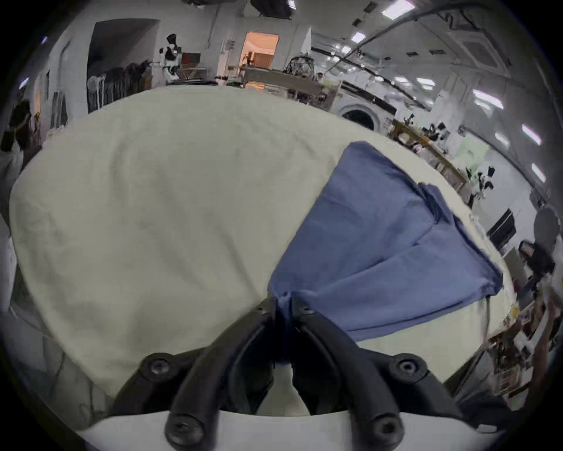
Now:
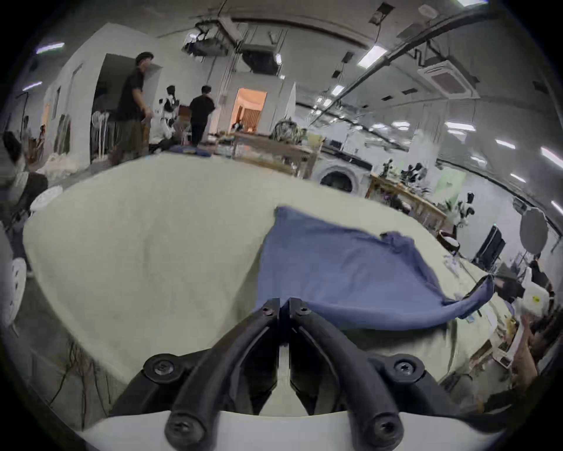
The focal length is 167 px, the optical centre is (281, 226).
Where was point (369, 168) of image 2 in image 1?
[392, 112]
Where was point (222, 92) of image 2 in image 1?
[229, 37]
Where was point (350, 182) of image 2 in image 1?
[372, 123]
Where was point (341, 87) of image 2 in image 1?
[362, 36]
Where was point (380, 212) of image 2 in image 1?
[406, 154]
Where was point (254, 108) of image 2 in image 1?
[265, 53]
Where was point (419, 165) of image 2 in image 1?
[442, 125]
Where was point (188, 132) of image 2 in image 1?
[193, 78]
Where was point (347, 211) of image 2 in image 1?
[374, 141]
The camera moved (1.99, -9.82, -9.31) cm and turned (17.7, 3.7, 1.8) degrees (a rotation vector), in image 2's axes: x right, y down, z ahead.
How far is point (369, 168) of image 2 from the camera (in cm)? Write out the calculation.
In image 1: (392, 112)
Lens distortion: too large to triangulate
Depth by eye ≈ 149.5 cm
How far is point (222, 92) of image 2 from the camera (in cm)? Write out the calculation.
In image 1: (229, 37)
Lens distortion: too large to triangulate
Depth by eye ≈ 444.7 cm
